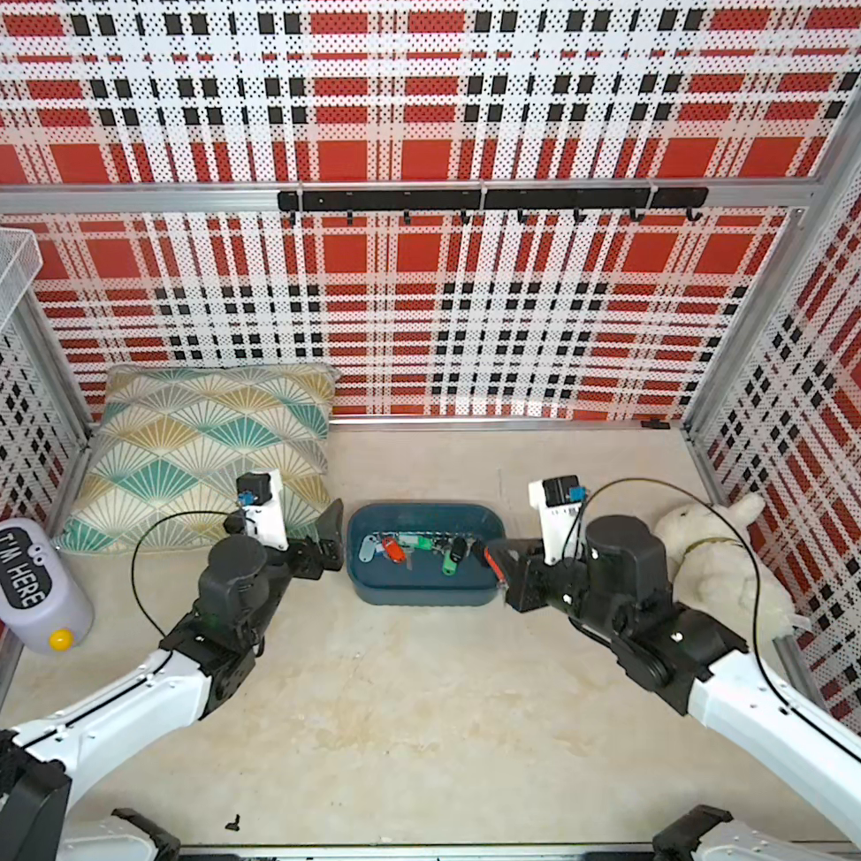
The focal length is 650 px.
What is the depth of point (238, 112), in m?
0.847
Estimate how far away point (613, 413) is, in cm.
126.8
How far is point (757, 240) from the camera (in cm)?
99.1
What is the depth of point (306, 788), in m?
0.827
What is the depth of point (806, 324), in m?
0.976
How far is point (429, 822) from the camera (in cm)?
80.1
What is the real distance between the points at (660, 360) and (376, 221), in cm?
59.2
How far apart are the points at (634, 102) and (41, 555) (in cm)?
100.9
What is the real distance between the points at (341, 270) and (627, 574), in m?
0.686
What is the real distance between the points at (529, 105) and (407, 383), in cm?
51.5
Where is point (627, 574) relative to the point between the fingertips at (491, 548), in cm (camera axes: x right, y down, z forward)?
8.1, 0.3, -20.8
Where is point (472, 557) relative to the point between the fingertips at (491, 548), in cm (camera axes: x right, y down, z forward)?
1.9, 3.9, 25.6
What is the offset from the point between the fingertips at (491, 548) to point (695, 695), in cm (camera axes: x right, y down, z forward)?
12.0, 9.8, -25.0
